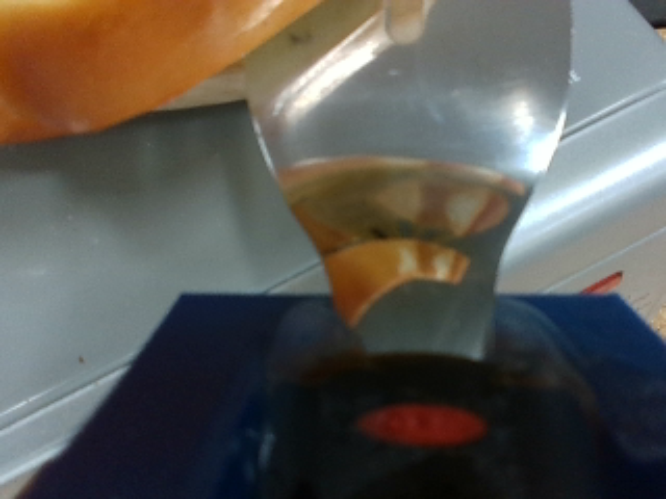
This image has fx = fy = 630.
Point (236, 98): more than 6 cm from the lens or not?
yes
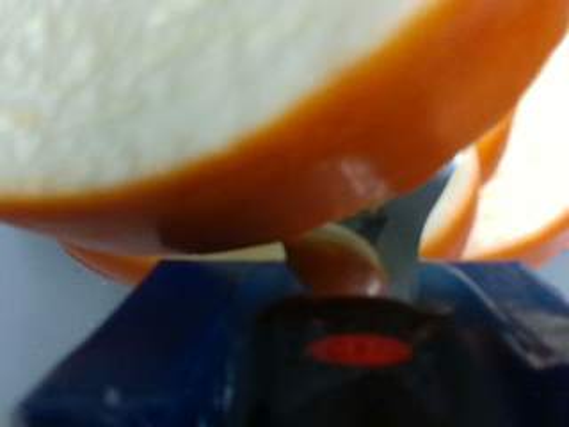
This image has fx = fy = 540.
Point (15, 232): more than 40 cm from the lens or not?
no
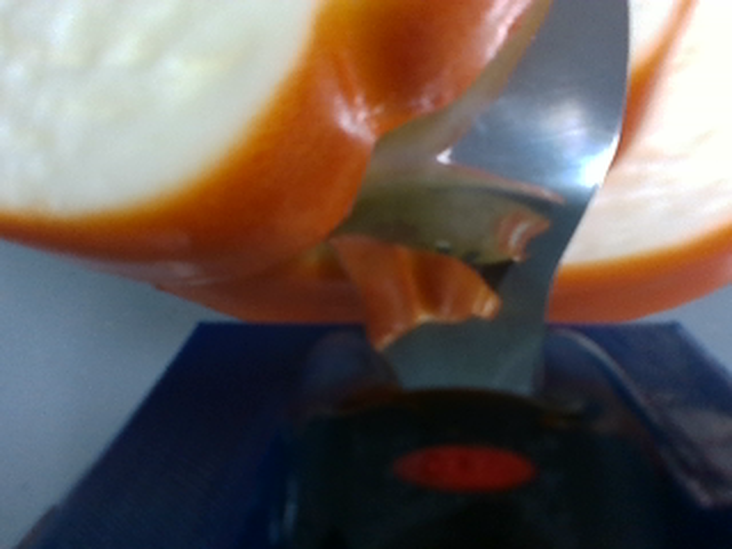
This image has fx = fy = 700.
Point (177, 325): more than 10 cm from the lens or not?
yes
